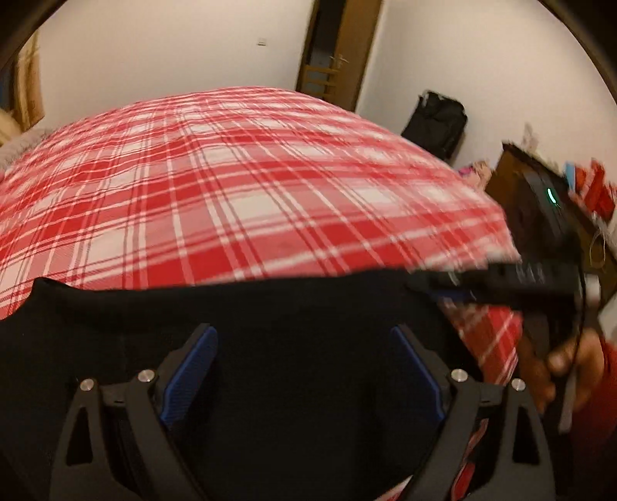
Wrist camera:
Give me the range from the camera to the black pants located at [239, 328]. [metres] 0.139 m.
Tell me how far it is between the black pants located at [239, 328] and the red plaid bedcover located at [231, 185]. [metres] 0.191 m.
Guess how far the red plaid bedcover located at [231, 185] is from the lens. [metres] 0.267 m.
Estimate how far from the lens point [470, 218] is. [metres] 0.343 m.
